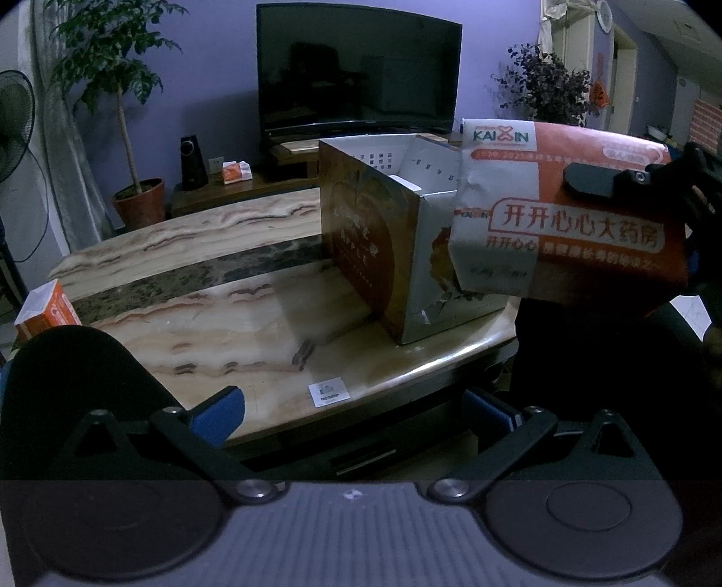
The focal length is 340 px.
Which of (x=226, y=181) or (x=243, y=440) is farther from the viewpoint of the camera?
(x=226, y=181)

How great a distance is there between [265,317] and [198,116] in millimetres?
1471

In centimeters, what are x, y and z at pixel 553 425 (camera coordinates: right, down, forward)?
(5.6, 3.2, 7.7)

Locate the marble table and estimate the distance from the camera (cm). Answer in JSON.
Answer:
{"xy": [203, 325], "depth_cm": 49.9}

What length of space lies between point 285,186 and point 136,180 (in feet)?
2.274

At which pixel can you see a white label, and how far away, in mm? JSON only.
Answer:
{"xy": [329, 392], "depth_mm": 409}

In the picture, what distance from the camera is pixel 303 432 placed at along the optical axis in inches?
15.56

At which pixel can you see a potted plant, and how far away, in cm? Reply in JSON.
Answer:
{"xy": [135, 203], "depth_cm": 114.9}

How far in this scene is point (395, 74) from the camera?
4.601ft

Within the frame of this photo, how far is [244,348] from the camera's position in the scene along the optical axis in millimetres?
464

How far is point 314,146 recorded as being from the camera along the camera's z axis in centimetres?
139.5

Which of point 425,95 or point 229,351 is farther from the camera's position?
point 425,95

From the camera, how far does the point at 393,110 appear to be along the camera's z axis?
155.6cm

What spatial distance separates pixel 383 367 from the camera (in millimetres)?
440

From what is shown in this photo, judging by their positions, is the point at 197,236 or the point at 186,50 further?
the point at 186,50

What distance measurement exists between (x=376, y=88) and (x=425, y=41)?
404 millimetres

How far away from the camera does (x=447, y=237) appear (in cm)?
37.1

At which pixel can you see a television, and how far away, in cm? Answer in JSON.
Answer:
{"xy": [356, 76], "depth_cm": 134.7}

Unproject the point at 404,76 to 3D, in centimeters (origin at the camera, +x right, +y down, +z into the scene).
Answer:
(26.8, -123.5, 142.6)

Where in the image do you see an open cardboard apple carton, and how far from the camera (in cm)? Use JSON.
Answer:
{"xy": [361, 244], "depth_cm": 49.4}

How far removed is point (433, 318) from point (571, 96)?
229.1 cm

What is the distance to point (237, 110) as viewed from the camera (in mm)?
1432
